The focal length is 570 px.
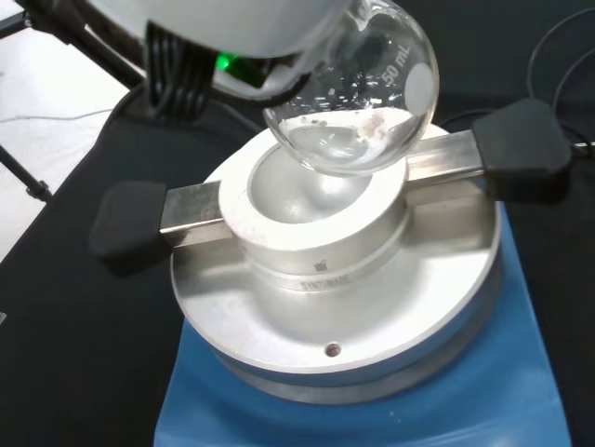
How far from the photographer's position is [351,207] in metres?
0.220

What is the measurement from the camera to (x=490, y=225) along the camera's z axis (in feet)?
0.755

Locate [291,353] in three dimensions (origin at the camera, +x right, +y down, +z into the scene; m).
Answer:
(-0.003, 0.049, 0.216)

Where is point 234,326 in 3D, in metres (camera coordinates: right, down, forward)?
(-0.027, 0.041, 0.230)

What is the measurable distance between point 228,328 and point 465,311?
0.305 ft

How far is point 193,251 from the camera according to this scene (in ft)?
0.861

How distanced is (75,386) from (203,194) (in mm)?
138

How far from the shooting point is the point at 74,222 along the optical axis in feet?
1.313

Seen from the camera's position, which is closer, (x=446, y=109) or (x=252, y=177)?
(x=252, y=177)

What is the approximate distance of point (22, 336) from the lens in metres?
0.338

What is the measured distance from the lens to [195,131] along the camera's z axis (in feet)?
1.457

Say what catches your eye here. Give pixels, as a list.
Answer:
- clear round-bottom flask [358, 103]

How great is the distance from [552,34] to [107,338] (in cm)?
38.0

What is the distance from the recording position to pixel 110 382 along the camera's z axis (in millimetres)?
304

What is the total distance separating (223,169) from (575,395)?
0.654 ft

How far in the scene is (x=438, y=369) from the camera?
22.5 centimetres

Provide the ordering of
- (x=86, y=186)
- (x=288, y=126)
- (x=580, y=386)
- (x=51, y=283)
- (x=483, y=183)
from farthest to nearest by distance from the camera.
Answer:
(x=86, y=186), (x=51, y=283), (x=580, y=386), (x=483, y=183), (x=288, y=126)

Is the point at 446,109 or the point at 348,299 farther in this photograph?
the point at 446,109
